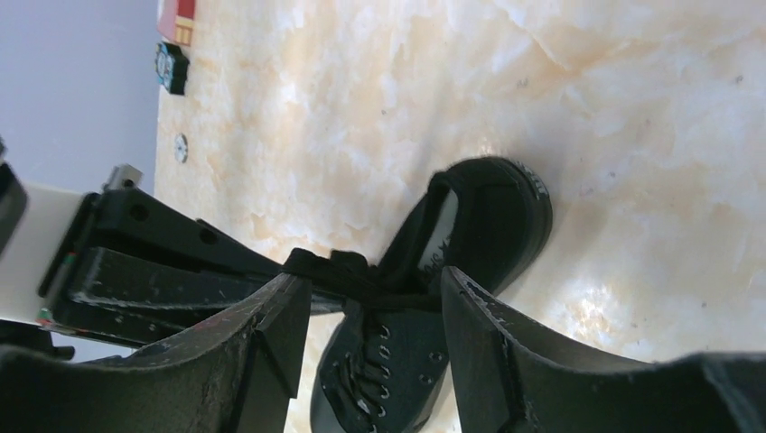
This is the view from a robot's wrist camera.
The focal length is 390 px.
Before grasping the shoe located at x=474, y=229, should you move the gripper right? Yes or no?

Yes.

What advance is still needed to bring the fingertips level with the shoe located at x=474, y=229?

3.2cm more.

